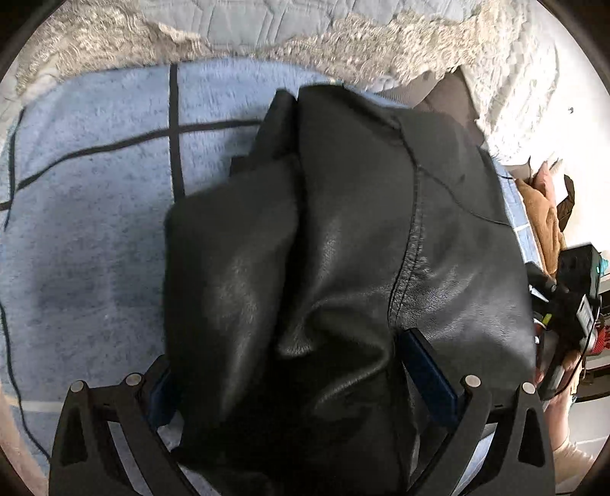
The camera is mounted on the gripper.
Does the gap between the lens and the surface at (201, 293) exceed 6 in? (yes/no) no
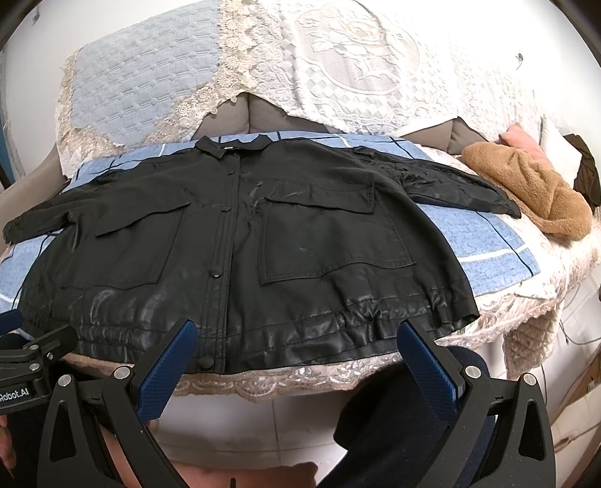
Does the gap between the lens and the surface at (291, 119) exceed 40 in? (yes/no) no
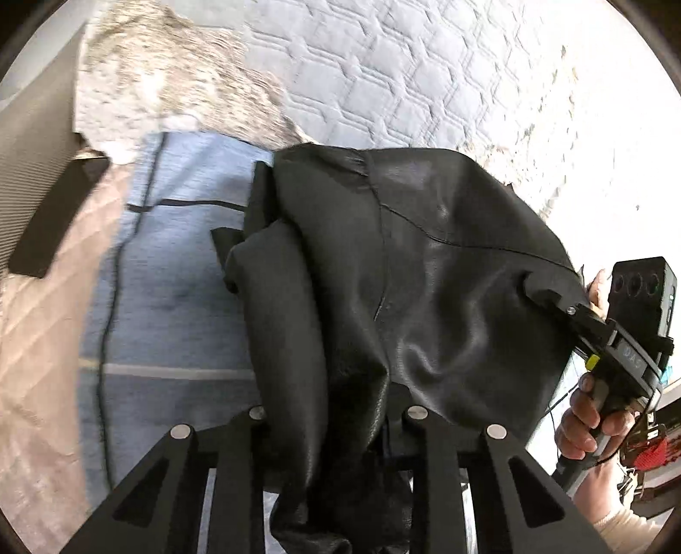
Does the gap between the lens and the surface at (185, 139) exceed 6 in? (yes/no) yes
